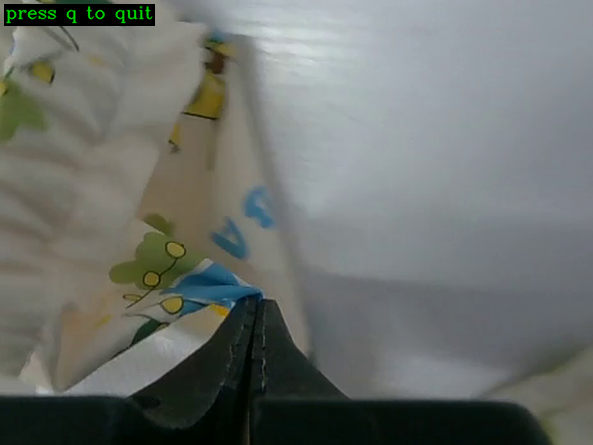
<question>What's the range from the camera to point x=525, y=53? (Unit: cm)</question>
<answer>13.9 cm</answer>
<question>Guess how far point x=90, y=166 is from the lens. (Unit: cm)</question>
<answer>13.7 cm</answer>
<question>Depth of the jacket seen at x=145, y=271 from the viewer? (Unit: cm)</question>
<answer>14.4 cm</answer>
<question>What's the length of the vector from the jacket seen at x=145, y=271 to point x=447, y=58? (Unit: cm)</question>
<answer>10.5 cm</answer>
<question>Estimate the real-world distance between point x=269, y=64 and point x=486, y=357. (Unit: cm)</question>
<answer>11.5 cm</answer>
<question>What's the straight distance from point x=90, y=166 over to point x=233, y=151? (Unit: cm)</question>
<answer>4.7 cm</answer>
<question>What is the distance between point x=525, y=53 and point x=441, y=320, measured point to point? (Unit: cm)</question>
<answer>8.1 cm</answer>
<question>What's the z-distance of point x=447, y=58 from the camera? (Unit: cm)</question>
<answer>14.4 cm</answer>
